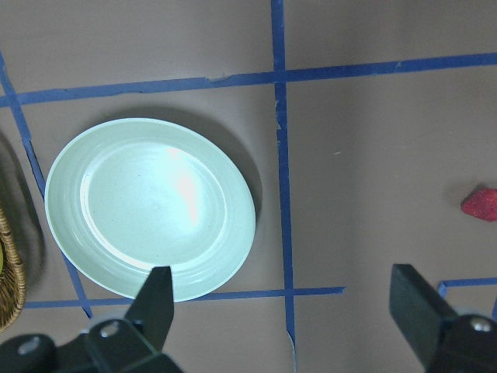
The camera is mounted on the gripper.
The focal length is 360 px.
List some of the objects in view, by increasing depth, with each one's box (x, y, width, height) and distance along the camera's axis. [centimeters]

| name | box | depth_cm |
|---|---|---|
| light green oval plate | [45, 118, 210, 184] | 35.3 |
| brown wicker basket | [0, 206, 26, 127] | 38.2 |

